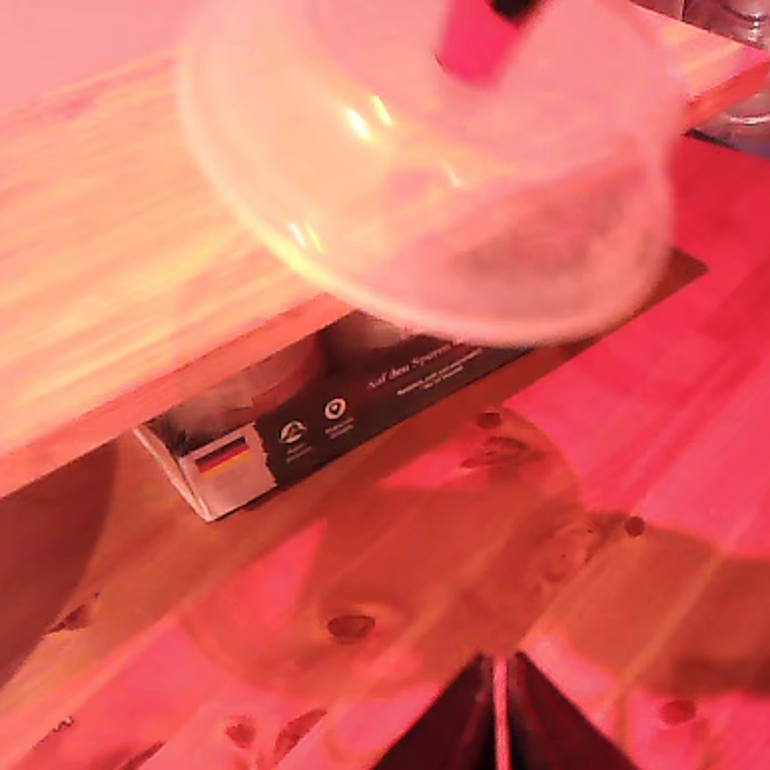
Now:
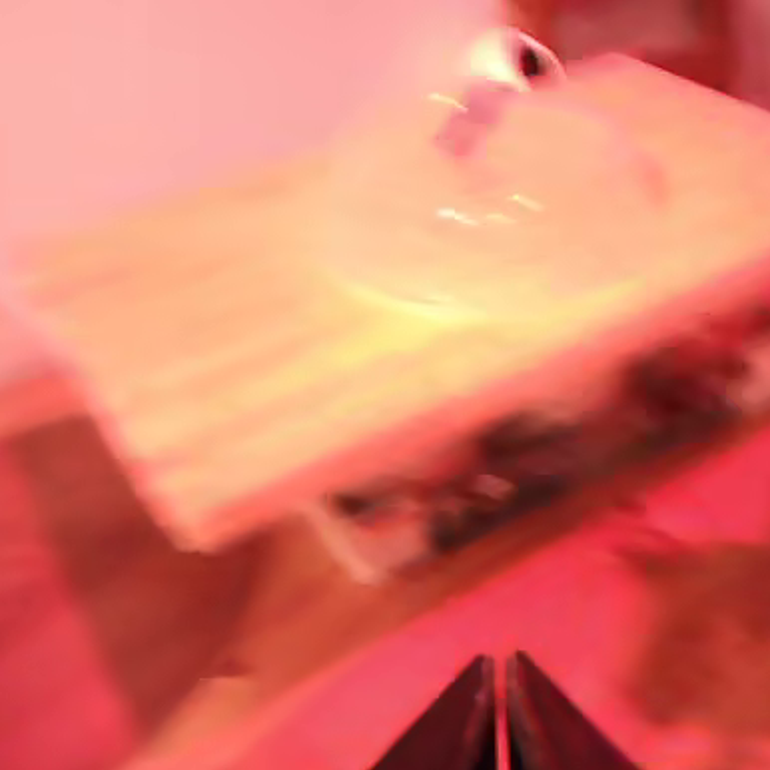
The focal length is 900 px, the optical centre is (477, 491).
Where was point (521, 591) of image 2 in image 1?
[371, 513]
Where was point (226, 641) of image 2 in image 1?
[65, 591]
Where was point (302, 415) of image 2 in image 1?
[92, 351]
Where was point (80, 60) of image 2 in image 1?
out of view
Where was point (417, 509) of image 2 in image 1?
[253, 439]
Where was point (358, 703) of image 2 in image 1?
[204, 642]
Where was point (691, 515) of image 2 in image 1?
[542, 421]
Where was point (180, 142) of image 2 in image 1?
out of view
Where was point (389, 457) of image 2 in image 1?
[191, 388]
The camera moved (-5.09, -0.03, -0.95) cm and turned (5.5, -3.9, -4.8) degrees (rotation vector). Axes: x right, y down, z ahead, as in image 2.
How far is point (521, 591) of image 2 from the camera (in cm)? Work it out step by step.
Match in image 1: (371, 513)
Lens distortion: small
With the camera's turn undone = (371, 513) rotated by (-5.5, 3.9, 4.8) degrees = (427, 593)
Shift in x = 427 - 521 = -94 px
Pixels from centre = 427 - 477 = -50 px
Depth = (focal length * move right - pixels from centre * move ahead) / shift = (900 * (-5.09) - (-50) * (-0.95)) / (-94) = (-4581 - 47.5) / (-94) = -4628.5 / (-94) = 49.2 cm
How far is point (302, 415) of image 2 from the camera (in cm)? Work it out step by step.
Match in image 1: (92, 351)
Lens distortion: small
With the camera's turn undone = (92, 351) rotated by (-5.5, 3.9, 4.8) degrees = (175, 413)
Shift in x = 175 - 302 = -127 px
Pixels from centre = 175 - 477 = -302 px
Depth = (focal length * move right - pixels from centre * move ahead) / shift = (900 * (-5.09) - (-302) * (-0.95)) / (-127) = (-4581 - 286.9) / (-127) = -4867.9 / (-127) = 38.3 cm
